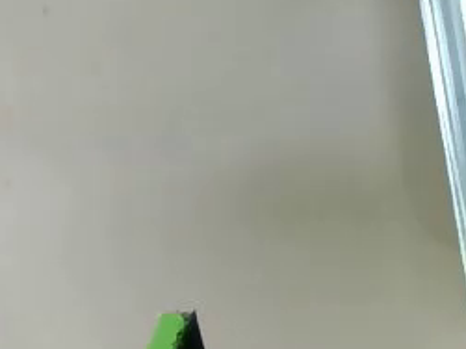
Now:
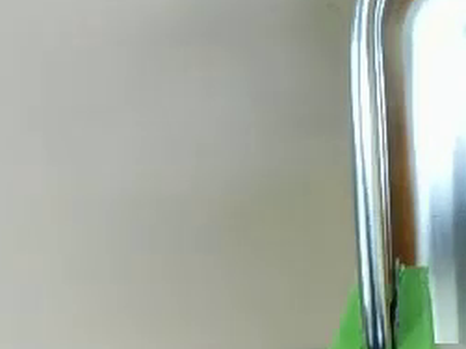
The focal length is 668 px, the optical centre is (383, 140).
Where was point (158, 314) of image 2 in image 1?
[314, 328]
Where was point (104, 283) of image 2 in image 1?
[254, 304]
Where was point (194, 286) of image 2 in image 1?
[346, 296]
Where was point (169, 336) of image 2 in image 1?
[328, 348]
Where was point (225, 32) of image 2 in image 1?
[338, 30]
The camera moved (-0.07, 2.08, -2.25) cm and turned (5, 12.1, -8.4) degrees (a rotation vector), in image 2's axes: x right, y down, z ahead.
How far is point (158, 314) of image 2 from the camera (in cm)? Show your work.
In image 1: (314, 328)
Lens distortion: too large to triangulate
Depth by eye ≈ 31.9 cm
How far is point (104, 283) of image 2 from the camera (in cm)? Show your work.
In image 1: (254, 304)
Lens distortion: too large to triangulate
Depth by eye ≈ 31.5 cm
